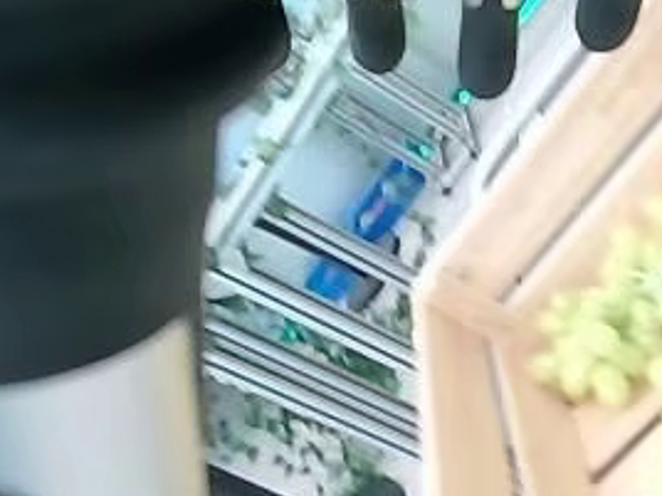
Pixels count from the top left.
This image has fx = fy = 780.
Depth of the spot at pixel (x=544, y=418) from the viewer? Use centimeters. Round it. Use a full sentence. The spot at pixel (x=544, y=418) has a depth from the camera of 41 cm.
For this image, determine the depth of the spot at pixel (x=559, y=178). Use centimeters. Round it. Use a full sentence. The spot at pixel (x=559, y=178) is at a depth of 46 cm.
Which is nearer in depth, the spot at pixel (x=438, y=450) or the spot at pixel (x=648, y=151)? Use a full sentence. Between the spot at pixel (x=438, y=450) and the spot at pixel (x=648, y=151), the one more in the foreground is the spot at pixel (x=438, y=450).
Taking depth into account, what's the distance between the spot at pixel (x=544, y=418) and the spot at pixel (x=648, y=151)? Use centimeters. Round it. Use a full sentence. The estimated distance from the spot at pixel (x=648, y=151) to the spot at pixel (x=544, y=418) is 17 cm.
